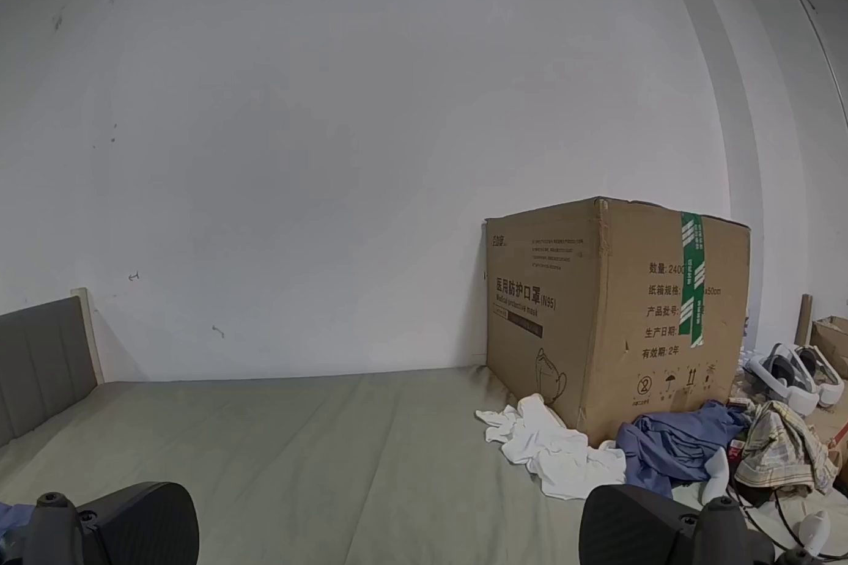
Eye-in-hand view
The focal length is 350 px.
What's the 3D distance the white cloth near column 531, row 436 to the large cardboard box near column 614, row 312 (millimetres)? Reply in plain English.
The large cardboard box near column 614, row 312 lies at a distance from the white cloth near column 531, row 436 of about 283 millimeters.

